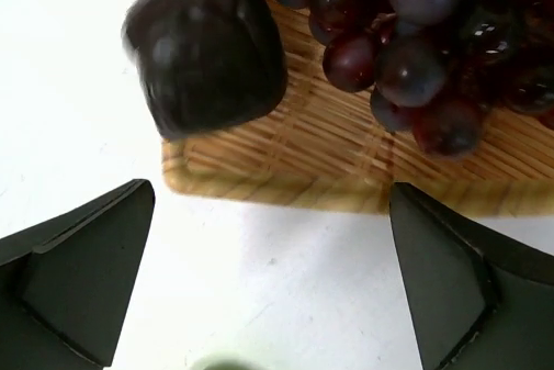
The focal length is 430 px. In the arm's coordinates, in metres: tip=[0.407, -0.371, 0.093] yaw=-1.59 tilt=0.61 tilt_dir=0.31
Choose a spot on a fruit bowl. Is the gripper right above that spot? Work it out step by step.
Fruit bowl: at (272, 188)
Spot straight below the gripper: (294, 152)
Error right in the picture ~ -0.008 m
Error up in the picture ~ -0.015 m
Picture right, in the arm's axes = (cos(yaw), sin(yaw)) = (cos(-1.59), sin(-1.59)) = (-0.019, -1.000)
Picture up, in the arm's axes = (-sin(yaw), cos(yaw)) = (1.000, -0.019)
Move = error right * picture right + error up * picture up = -0.008 * (-0.019, -1.000) + (-0.015) * (1.000, -0.019) = (-0.015, 0.008) m
New position = tip + move = (0.407, -0.371) + (-0.015, 0.008) = (0.392, -0.363) m
Distance to move = sqrt((-0.015)**2 + 0.008**2) = 0.017 m
Lined up (within 0.02 m)? 0.017 < 0.02, so yes
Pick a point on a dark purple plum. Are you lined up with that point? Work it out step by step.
Dark purple plum: at (206, 54)
Spot straight below the gripper: (294, 152)
Error right in the picture ~ -0.018 m
Error up in the picture ~ 0.047 m
Picture right, in the arm's axes = (cos(yaw), sin(yaw)) = (cos(-1.59), sin(-1.59)) = (-0.019, -1.000)
Picture up, in the arm's axes = (-sin(yaw), cos(yaw)) = (1.000, -0.019)
Move = error right * picture right + error up * picture up = -0.018 * (-0.019, -1.000) + 0.047 * (1.000, -0.019) = (0.047, 0.017) m
New position = tip + move = (0.407, -0.371) + (0.047, 0.017) = (0.454, -0.354) m
Distance to move = sqrt(0.047**2 + 0.017**2) = 0.050 m
Lined up (within 0.02 m)? 0.050 >= 0.02, so no
